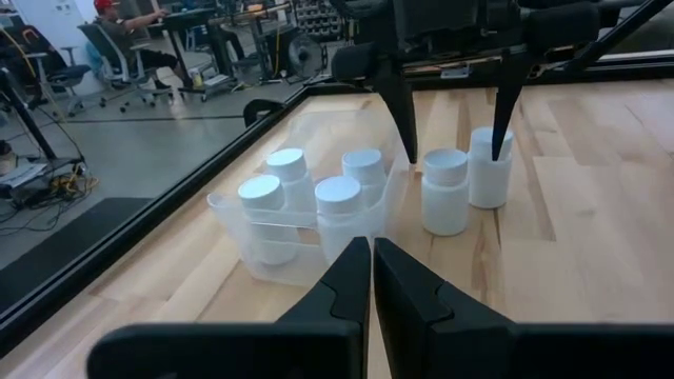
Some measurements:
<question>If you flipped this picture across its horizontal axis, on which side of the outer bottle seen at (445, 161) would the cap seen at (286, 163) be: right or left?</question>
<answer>left</answer>
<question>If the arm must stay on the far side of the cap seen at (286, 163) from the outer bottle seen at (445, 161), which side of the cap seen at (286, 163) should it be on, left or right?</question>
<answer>left</answer>
